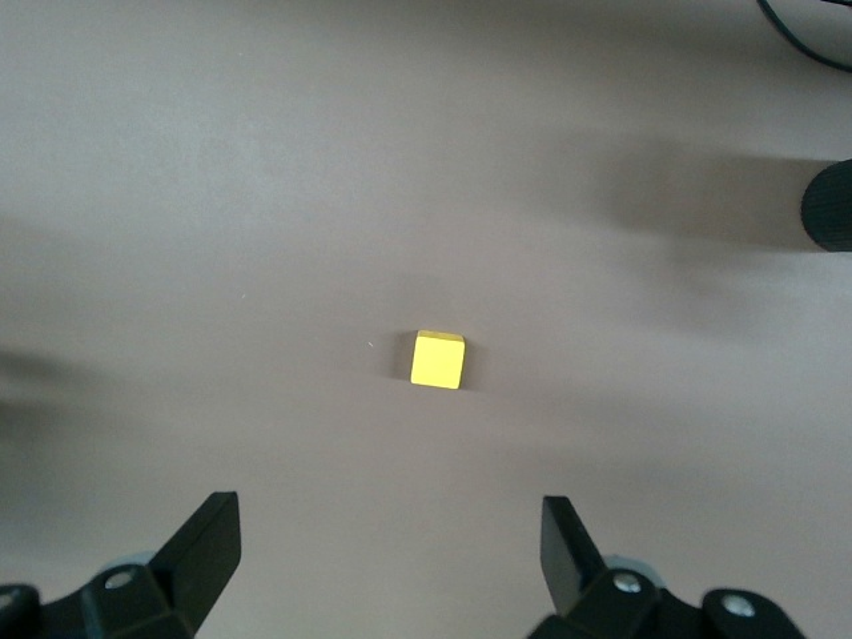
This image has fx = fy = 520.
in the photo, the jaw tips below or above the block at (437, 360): below
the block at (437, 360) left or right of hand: right
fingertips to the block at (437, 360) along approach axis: 36.0 centimeters
